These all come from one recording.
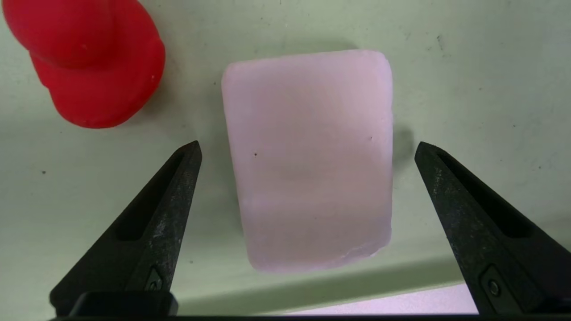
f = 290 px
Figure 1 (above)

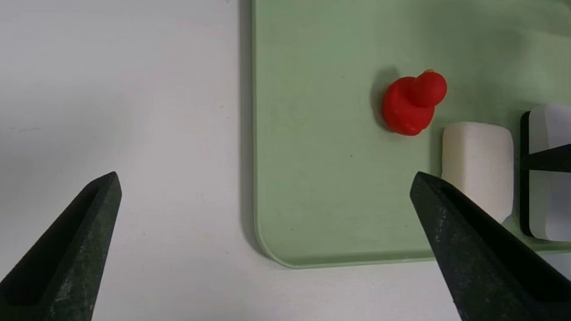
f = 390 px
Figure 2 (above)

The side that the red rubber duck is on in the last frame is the right.
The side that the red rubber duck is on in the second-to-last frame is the left.
